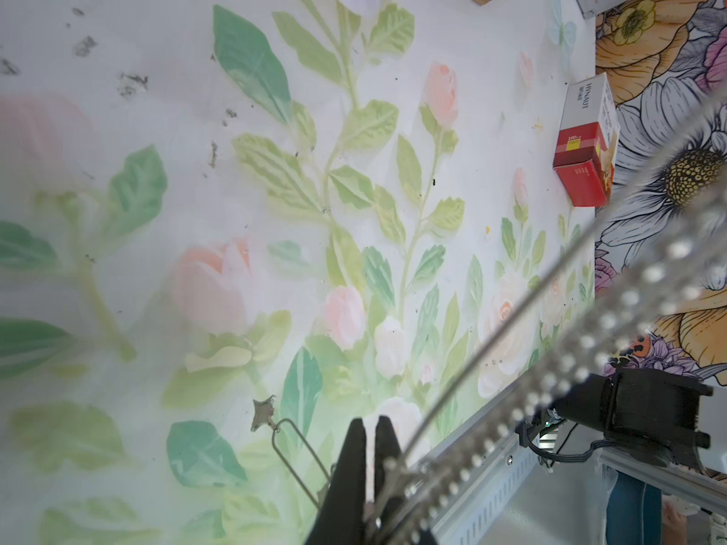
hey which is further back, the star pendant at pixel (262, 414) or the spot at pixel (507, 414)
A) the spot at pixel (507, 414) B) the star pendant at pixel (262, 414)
B
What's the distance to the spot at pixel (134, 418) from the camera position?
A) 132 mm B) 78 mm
A
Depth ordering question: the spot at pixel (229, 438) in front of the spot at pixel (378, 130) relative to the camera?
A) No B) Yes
B
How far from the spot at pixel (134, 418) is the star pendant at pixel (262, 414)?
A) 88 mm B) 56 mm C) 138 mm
B
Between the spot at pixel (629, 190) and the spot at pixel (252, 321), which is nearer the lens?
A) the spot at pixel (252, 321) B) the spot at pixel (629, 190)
A
